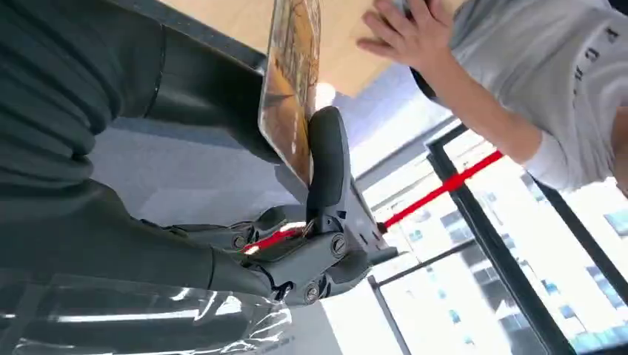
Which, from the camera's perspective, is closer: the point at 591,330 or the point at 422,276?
the point at 591,330

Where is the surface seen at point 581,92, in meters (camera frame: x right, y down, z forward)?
(0.628, -0.205, 0.745)

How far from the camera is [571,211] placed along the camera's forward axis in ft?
8.947

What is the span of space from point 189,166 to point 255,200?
3.328 ft

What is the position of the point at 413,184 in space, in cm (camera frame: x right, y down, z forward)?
(119.0, 5.6, 384.6)

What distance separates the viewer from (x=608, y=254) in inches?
100.71

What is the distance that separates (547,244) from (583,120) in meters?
2.624

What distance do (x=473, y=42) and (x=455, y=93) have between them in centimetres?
37.7

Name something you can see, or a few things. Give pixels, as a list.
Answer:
- card (291, 82)

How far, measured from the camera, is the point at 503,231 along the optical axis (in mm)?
3027

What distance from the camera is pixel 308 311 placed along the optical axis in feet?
9.986

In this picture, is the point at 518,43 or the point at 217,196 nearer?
the point at 518,43

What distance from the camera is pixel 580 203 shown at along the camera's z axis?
2689mm

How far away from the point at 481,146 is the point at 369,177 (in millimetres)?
1228

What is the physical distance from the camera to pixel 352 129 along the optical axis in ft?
8.254

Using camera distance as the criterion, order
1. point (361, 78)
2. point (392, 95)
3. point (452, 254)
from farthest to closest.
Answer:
point (452, 254)
point (392, 95)
point (361, 78)

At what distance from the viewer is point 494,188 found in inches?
122.84

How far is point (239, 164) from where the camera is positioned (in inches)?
89.19
